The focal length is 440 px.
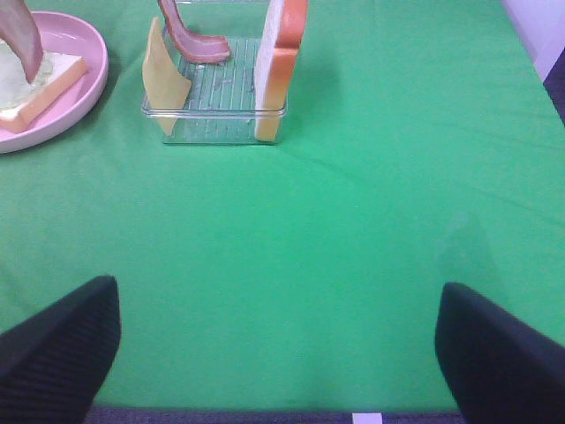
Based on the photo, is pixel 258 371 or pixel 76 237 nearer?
pixel 258 371

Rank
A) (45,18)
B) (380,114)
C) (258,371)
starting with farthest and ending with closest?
(45,18)
(380,114)
(258,371)

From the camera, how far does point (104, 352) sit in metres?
0.110

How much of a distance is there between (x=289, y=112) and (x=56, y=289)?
266 millimetres

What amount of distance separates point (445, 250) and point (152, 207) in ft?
0.831

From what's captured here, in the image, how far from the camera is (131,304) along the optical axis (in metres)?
0.342

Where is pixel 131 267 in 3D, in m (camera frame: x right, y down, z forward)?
(-0.123, 0.057, 0.359)

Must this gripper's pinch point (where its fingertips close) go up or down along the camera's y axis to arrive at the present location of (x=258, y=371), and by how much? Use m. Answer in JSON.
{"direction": "down", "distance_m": 0.093}

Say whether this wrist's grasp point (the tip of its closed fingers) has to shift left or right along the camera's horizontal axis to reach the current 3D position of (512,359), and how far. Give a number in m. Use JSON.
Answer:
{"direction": "right", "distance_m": 0.045}

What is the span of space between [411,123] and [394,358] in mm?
236

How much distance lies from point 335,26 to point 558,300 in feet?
1.249

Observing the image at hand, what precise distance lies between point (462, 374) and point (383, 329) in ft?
0.756

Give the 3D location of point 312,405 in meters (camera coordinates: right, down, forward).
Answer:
(0.021, 0.142, 0.302)

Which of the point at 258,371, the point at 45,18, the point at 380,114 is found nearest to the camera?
the point at 258,371

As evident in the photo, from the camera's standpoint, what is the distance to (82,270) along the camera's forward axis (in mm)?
358

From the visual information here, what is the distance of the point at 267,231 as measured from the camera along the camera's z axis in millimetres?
377

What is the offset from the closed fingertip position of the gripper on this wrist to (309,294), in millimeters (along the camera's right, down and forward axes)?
(21, 46, 224)

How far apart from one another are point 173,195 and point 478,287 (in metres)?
0.267

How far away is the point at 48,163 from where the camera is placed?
0.420 m

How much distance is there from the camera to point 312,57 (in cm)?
50.9

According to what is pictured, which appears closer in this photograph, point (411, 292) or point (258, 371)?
point (258, 371)

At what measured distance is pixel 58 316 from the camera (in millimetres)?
91

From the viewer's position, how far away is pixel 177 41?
491 mm

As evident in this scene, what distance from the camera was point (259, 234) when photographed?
37.5 centimetres

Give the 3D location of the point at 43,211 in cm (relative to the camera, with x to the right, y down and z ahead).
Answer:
(-20.9, 1.3, 39.0)

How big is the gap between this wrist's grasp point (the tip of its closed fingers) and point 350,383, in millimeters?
218

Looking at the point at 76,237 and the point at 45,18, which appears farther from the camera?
the point at 45,18
